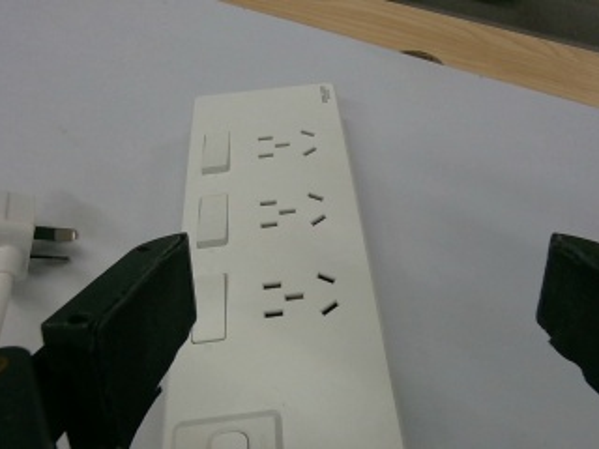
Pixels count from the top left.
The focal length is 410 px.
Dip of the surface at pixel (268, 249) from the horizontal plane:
0 degrees
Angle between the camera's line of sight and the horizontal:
57 degrees
